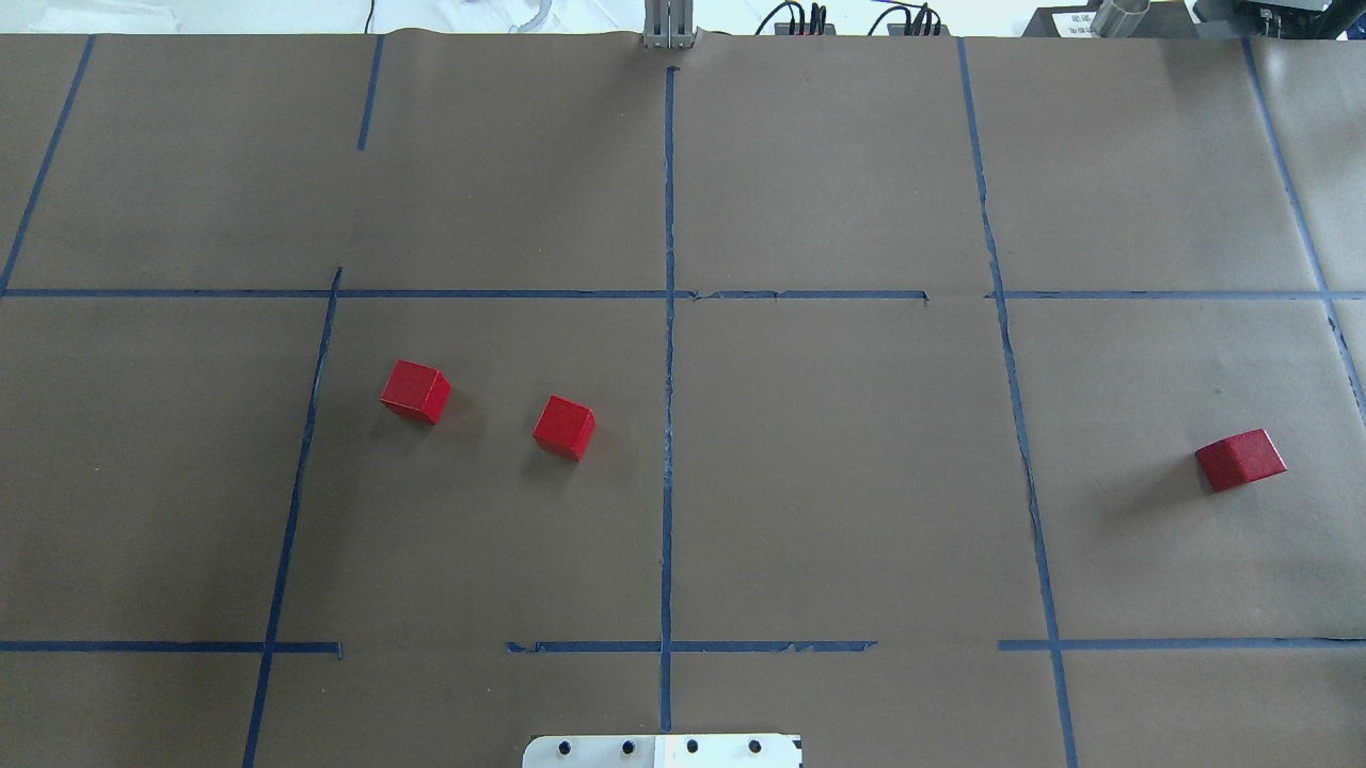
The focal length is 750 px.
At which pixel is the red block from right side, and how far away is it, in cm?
(1236, 462), 78.3 cm
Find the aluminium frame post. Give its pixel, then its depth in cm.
(668, 24), 98.9 cm
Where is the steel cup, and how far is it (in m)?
(1113, 18), 1.074 m
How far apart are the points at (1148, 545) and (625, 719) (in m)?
0.58
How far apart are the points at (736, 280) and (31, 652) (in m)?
0.83
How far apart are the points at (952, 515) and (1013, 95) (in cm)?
59.3
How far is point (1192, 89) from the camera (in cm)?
102.0
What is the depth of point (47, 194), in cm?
93.6
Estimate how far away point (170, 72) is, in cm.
101.9
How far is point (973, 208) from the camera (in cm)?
94.4
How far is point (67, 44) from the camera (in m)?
1.03
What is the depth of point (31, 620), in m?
0.76
